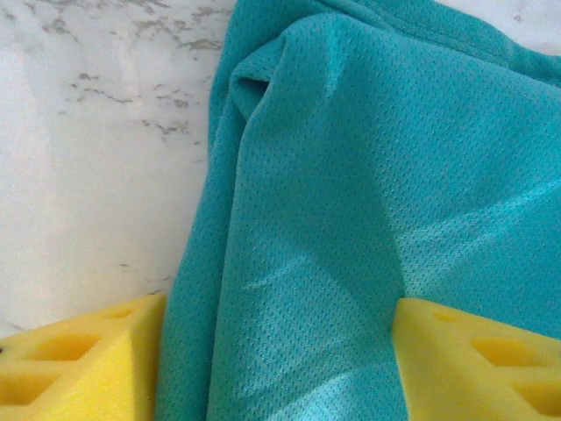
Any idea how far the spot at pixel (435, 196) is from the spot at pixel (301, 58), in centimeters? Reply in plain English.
The direct distance between the spot at pixel (435, 196) and the spot at pixel (301, 58) works out to 4.7 centimeters.
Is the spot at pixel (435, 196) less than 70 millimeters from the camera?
No.
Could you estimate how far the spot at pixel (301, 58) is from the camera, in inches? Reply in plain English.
The camera is separated from the spot at pixel (301, 58) by 2.8 inches.
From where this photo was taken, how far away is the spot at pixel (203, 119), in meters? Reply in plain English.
The depth of the spot at pixel (203, 119) is 0.087 meters.
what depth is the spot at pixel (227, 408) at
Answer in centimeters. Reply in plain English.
Looking through the camera, the spot at pixel (227, 408) is about 7.8 centimeters away.
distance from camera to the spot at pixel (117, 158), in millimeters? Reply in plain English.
The distance from the camera to the spot at pixel (117, 158) is 82 millimeters.
